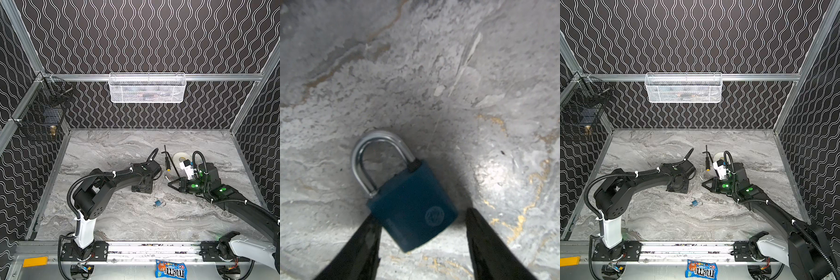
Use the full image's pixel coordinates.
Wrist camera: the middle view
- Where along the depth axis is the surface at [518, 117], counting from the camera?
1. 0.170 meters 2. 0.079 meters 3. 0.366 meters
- 2. 0.079 meters
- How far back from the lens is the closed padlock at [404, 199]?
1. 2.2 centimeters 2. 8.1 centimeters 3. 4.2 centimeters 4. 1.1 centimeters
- 2. 8.1 centimeters
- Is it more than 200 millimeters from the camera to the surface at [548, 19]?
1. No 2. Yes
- 1. No
